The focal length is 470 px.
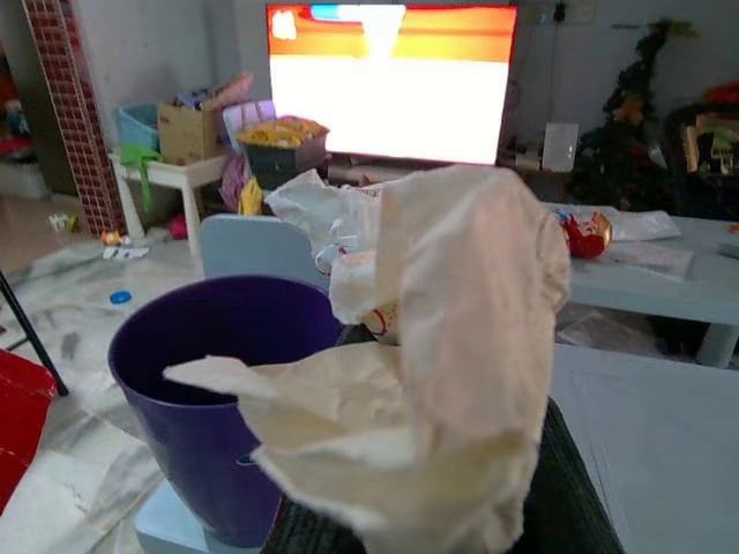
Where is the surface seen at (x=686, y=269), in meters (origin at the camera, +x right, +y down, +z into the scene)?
(0.687, 0.005, 1.003)

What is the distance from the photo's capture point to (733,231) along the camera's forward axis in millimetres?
1224

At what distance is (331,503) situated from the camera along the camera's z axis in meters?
0.068

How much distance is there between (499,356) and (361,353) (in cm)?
2.3

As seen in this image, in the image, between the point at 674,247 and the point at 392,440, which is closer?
the point at 392,440

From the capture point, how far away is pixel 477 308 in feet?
0.234

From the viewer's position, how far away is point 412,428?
0.069 metres

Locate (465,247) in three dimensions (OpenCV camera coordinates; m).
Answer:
(0.015, -0.003, 0.073)

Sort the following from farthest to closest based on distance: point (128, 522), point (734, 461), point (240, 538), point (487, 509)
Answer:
point (128, 522) → point (240, 538) → point (734, 461) → point (487, 509)

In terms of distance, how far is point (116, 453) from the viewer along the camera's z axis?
1111 millimetres

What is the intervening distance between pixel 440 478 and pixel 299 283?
23.72 inches

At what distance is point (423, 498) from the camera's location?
0.067 metres

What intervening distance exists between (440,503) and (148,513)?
76.2 cm

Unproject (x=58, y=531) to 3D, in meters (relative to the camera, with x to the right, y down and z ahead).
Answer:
(-0.623, 0.534, 0.946)

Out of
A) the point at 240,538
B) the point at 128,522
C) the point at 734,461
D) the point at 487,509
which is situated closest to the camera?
the point at 487,509

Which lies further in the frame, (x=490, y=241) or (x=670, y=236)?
(x=670, y=236)

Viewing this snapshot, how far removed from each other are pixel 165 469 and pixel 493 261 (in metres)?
0.573

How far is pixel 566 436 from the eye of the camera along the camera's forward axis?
0.081 metres

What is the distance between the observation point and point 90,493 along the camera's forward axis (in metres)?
1.017

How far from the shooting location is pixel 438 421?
2.68 inches

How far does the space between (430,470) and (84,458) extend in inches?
51.09

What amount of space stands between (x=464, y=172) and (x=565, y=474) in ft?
0.173

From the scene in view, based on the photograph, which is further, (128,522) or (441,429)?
(128,522)
